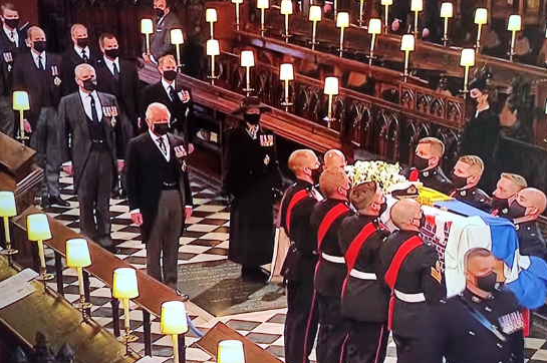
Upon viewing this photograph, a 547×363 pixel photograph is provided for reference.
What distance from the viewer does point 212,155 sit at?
1124 cm

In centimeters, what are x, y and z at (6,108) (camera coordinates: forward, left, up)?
(978, 290, 79)

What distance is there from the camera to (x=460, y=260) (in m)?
6.17

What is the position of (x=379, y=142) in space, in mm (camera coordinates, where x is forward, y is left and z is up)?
(9043, -1072, 389)

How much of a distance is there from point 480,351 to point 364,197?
1233 millimetres

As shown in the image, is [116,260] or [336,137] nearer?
[116,260]

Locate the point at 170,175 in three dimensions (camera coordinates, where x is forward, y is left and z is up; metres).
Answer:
(7.87, 0.90, 0.05)

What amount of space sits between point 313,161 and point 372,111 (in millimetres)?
2378

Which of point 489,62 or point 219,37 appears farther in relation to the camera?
point 219,37

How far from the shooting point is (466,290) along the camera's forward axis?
561 centimetres

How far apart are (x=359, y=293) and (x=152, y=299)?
4.83 feet

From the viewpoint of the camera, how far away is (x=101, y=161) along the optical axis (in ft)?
29.2

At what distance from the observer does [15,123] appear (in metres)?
9.83

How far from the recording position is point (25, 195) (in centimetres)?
625

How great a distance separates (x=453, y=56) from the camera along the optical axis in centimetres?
1036

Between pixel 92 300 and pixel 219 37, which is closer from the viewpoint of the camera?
pixel 92 300

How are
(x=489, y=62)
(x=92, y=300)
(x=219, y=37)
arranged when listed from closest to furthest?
(x=92, y=300), (x=489, y=62), (x=219, y=37)

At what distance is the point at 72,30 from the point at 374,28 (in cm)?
354

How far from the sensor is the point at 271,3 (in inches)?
520

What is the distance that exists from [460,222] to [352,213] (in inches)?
31.5

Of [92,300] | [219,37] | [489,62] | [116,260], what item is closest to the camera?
[116,260]

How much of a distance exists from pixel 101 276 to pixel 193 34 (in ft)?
24.0

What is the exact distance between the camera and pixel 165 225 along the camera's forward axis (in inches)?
314
